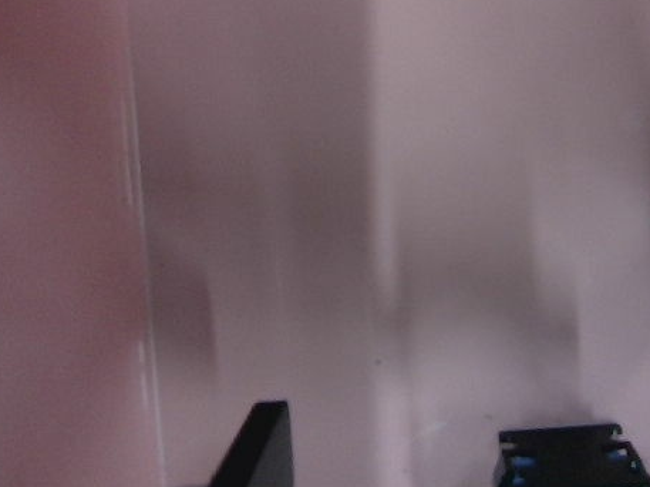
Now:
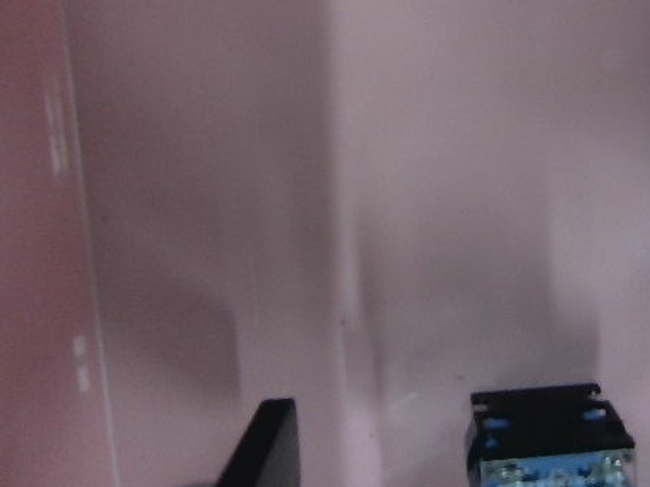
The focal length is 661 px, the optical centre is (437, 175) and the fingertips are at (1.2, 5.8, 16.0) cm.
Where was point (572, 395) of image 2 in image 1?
[594, 434]
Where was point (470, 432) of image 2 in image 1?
[498, 469]
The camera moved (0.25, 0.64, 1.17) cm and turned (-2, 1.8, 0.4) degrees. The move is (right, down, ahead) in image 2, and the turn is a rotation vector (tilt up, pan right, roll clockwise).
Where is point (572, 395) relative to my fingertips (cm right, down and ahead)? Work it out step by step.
Match in image 1: (594, 434)
Lens distortion: small
With the camera's turn undone = (594, 434) rotated by (2, -1.8, -0.4) degrees = (572, 405)
Parallax in y = 405 - 395 = 10 px
Pixels from centre = 405 - 175 = 230 px
Depth = (focal length * move down - pixels from centre * move ahead) / parallax = (661 * 0.64 - 230 * 1.17) / 10 = (423.04 - 269.1) / 10 = 153.94 / 10 = 15.4 cm
Right of the camera = (x - centre x) * depth / focal length = (572 - 437) * 15.4 / 661 = 3.1 cm
Down from the camera = (y - centre y) * depth / focal length = (395 - 175) * 15.4 / 661 = 5.1 cm
Offset = (right, down, depth) - fingertips = (3.1, 5.1, 15.4) - (1.2, 5.8, 16.0) = (1.9, -0.7, -0.6) cm
Between the fingers? yes
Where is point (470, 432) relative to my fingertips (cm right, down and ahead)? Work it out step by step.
Match in image 1: (498, 469)
Lens distortion: small
With the camera's turn undone = (498, 469) rotated by (2, -1.8, -0.4) degrees = (478, 441)
Parallax in y = 441 - 432 = 9 px, too small to triangulate
Depth: about 13.9 cm
Right of the camera = (x - centre x) * depth / focal length = (470 - 437) * 13.9 / 661 = 0.7 cm
Down from the camera = (y - centre y) * depth / focal length = (432 - 175) * 13.9 / 661 = 5.4 cm
Offset = (right, down, depth) - fingertips = (0.7, 5.4, 13.9) - (1.2, 5.8, 16.0) = (-0.5, -0.4, -2.1) cm
Between the fingers? yes
